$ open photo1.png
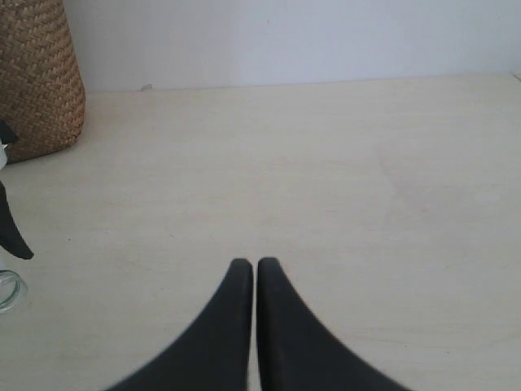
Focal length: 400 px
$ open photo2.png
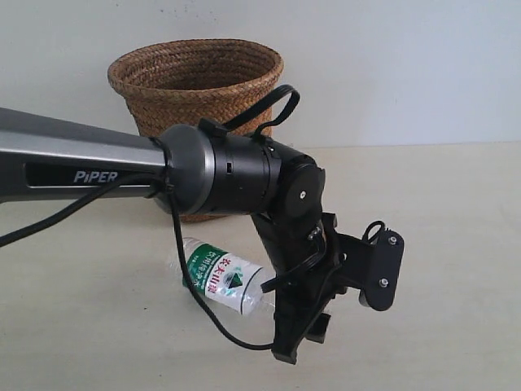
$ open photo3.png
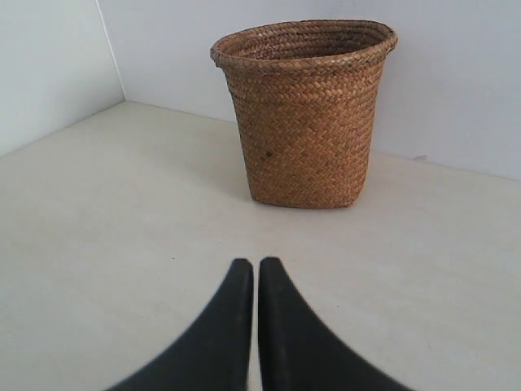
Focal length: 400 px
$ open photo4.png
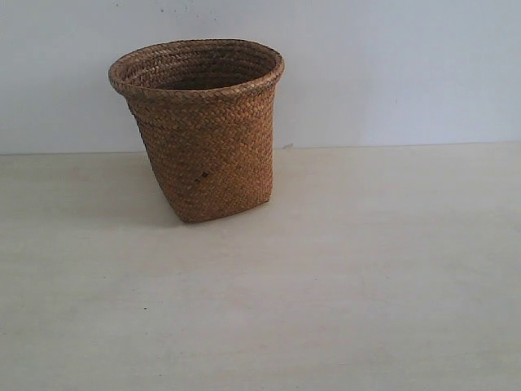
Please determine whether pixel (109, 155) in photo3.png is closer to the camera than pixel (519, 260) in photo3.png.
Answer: Nope.
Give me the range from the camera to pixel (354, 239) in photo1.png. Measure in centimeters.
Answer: 36.6
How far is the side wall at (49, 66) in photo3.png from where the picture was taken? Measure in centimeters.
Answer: 97.3
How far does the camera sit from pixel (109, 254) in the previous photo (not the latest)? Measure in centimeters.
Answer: 59.1
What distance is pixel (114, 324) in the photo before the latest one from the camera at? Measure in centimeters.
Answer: 48.1
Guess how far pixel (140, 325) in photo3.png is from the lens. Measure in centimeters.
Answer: 47.5
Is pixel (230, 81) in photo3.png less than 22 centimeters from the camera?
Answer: Nope.
